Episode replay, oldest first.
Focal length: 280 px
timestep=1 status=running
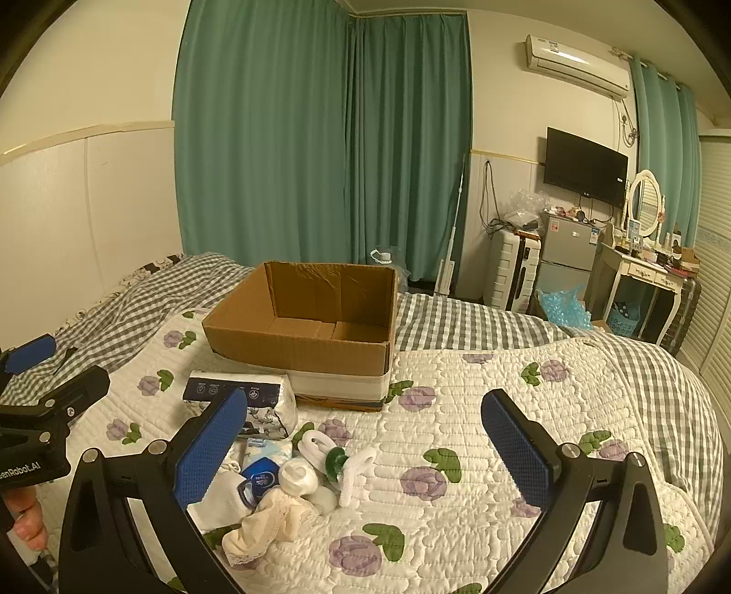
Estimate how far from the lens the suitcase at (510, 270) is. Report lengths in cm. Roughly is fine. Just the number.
155

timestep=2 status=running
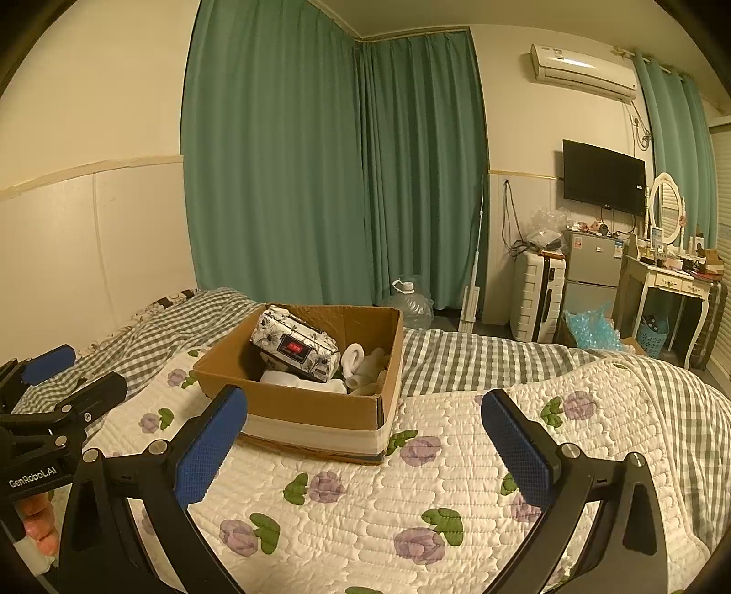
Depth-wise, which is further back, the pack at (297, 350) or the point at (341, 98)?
point at (341, 98)

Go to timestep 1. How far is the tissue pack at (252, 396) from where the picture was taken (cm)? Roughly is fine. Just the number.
25

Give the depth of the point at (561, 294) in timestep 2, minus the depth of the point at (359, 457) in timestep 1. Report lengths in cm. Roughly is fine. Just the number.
112

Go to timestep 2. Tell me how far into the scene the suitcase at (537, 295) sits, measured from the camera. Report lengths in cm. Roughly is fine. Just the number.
143

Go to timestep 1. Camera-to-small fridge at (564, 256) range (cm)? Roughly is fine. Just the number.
139

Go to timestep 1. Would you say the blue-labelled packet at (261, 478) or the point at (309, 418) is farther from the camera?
point at (309, 418)

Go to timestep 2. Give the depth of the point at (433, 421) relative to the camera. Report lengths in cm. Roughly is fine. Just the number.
31

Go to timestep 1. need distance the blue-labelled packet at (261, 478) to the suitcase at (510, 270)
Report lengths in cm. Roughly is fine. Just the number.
169

